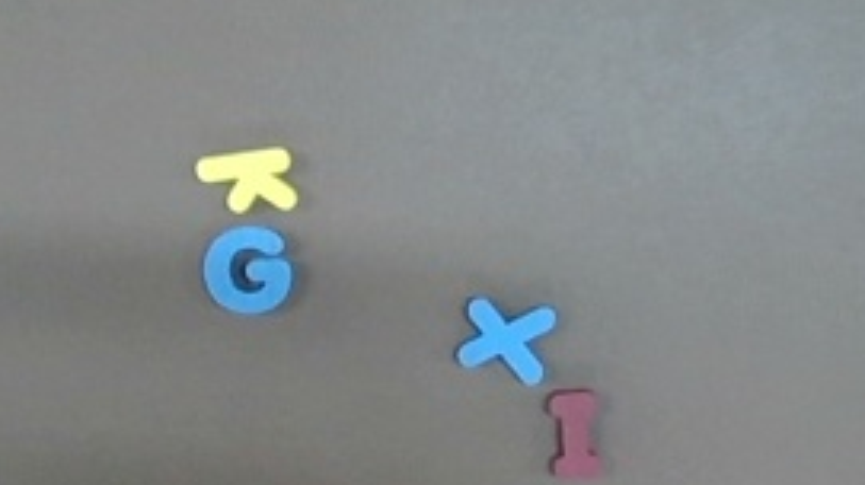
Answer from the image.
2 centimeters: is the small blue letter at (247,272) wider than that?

yes

